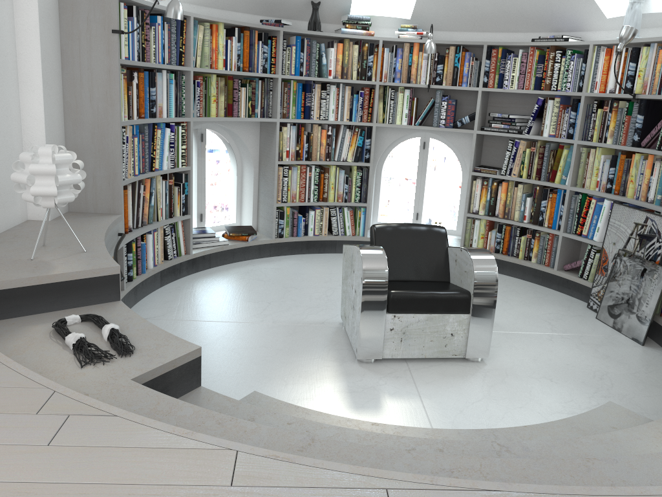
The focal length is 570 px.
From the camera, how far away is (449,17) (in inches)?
208

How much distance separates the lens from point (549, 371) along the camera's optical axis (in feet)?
11.3

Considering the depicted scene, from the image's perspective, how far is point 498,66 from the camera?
507 centimetres

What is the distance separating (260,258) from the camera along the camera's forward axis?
533 cm

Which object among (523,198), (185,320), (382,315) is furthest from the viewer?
(523,198)

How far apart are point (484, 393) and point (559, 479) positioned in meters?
1.53

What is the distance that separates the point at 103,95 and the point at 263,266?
6.89 feet

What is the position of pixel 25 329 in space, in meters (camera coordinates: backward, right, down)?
(-2.36, -1.26, 0.40)

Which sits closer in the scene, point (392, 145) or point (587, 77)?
point (587, 77)

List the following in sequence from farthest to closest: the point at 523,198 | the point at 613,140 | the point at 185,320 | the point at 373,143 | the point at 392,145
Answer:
1. the point at 392,145
2. the point at 373,143
3. the point at 523,198
4. the point at 613,140
5. the point at 185,320

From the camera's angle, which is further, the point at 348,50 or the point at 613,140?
the point at 348,50

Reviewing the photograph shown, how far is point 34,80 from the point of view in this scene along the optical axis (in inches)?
127

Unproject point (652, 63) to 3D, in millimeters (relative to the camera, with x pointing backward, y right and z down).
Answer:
(-4090, 2296, -1195)

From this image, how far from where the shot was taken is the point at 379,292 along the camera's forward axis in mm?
3276

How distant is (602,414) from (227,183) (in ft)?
79.6

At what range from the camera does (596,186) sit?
4.62 meters

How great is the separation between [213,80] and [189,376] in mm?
3028

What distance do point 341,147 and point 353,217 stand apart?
0.70 meters

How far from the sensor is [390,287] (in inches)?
137

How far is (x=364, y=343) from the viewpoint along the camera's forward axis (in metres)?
3.34

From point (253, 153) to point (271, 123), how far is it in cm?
39

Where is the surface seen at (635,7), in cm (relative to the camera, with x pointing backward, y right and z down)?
(-425, 225, -166)

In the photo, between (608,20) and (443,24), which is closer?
(608,20)
